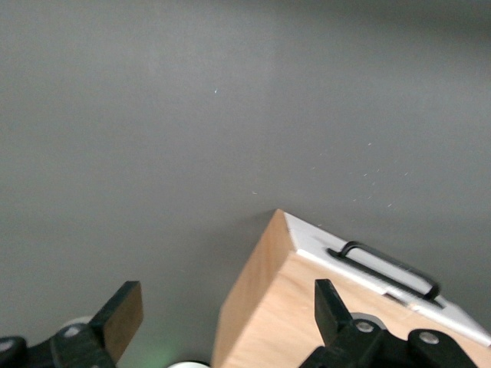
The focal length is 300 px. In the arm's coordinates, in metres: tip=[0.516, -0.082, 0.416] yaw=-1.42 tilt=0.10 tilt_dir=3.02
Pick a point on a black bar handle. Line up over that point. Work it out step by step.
Black bar handle: pixel (350, 245)
Going straight down, the gripper lands at: (248, 179)
Offset right in the image ≈ 0.153 m
Offset up in the image ≈ -0.077 m
Image right, in the arm's axes = (cos(yaw), sin(yaw)) = (cos(-1.42), sin(-1.42)) = (0.150, -0.989)
Image up, in the arm's axes = (-sin(yaw), cos(yaw)) = (0.989, 0.150)
Move = offset right × image right + offset up × image up = 0.153 × (0.150, -0.989) + (-0.077) × (0.989, 0.150) = (-0.053, -0.163) m
Goal = tip + move = (0.516, -0.082) + (-0.053, -0.163) = (0.463, -0.245) m
Distance to move = √((-0.053)² + (-0.163)²) = 0.171 m
Lined up to begin with (within 0.02 m)? 0.171 ≥ 0.02, so no
